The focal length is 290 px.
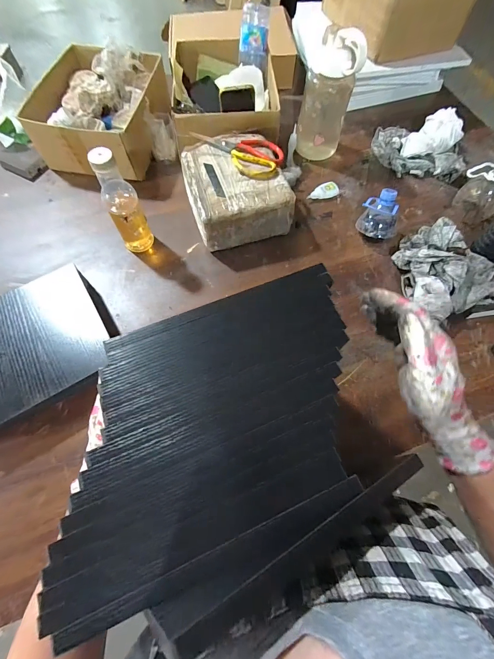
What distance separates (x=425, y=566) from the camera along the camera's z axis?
0.649 feet

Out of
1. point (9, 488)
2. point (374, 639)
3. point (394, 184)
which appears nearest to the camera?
point (374, 639)

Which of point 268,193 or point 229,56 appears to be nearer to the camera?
point 268,193

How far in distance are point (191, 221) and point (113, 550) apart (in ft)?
2.040

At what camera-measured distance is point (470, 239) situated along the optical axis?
67.4cm

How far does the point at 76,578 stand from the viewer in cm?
19.7

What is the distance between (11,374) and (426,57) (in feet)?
3.786

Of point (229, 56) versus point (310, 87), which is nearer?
point (310, 87)

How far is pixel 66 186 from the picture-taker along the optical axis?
0.705m

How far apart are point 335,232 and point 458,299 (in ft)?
0.947

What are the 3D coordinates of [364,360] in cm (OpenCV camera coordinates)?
(22.4, 5.9, 55.6)

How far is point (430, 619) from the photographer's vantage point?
16.6 centimetres

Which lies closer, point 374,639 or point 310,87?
point 374,639

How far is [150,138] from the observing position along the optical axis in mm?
710

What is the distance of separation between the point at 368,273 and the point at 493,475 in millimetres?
468

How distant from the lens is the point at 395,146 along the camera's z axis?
0.750 metres

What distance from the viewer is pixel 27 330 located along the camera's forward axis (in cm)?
50.1

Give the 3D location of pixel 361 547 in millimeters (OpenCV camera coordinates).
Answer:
(87, 164, 218)

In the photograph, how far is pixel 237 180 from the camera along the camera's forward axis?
595 mm

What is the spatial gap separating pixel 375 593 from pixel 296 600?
0.050 m

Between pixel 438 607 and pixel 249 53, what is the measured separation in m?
1.031

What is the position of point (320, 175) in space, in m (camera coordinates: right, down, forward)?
(0.191, -0.399, 0.749)

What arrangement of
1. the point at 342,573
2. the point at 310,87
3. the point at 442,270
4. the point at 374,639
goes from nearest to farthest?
the point at 374,639 → the point at 342,573 → the point at 442,270 → the point at 310,87
